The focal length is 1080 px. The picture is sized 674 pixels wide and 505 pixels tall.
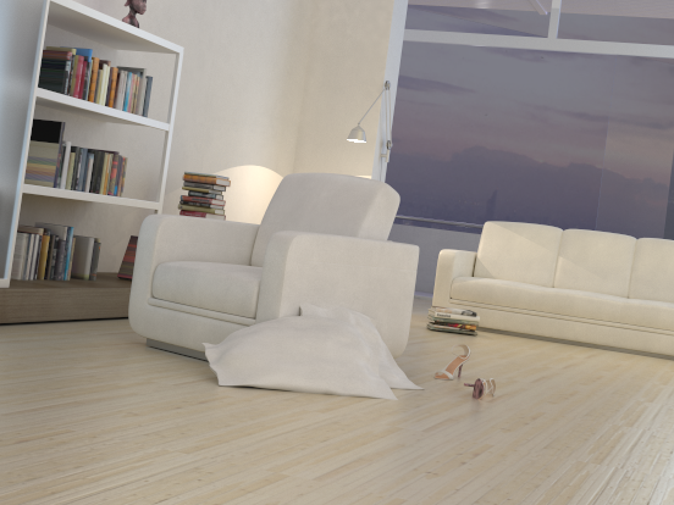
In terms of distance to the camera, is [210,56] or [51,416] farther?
[210,56]

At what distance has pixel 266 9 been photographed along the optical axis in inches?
328

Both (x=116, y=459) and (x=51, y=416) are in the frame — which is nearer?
(x=116, y=459)

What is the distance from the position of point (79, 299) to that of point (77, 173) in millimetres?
749

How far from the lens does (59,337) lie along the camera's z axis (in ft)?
15.3

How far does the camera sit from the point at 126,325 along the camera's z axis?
18.0 ft

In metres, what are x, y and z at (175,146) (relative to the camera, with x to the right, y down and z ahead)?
(-1.09, -0.72, 7.35)

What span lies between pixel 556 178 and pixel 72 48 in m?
12.1

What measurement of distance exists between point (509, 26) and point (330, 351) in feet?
44.4

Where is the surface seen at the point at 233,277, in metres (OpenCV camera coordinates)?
(-0.41, 0.10, 4.39)

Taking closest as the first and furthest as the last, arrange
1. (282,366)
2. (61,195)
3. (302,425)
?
(302,425) → (282,366) → (61,195)

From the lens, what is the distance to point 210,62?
25.1 ft

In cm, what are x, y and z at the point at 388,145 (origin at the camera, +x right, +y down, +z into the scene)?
(44, -90, 904)

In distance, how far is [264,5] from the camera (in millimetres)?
8289

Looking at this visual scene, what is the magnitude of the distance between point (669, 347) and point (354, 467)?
205 inches

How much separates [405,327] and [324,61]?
4.74m

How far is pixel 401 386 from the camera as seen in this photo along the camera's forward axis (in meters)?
4.37

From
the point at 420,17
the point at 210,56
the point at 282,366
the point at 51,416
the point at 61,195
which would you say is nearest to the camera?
the point at 51,416

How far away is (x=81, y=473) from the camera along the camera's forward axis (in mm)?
2412

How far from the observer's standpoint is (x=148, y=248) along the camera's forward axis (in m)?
4.74

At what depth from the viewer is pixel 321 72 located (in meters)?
9.12

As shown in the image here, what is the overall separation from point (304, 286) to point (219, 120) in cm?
382

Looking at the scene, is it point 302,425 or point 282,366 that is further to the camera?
point 282,366
